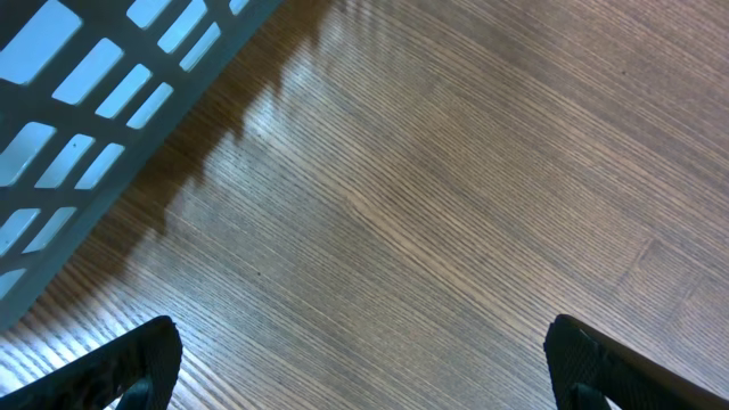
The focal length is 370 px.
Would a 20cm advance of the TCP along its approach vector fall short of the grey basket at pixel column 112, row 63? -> Nope
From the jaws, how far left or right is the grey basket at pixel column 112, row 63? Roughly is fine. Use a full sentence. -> The sideways correction needed to align the end effector with the grey basket at pixel column 112, row 63 is 10cm left.
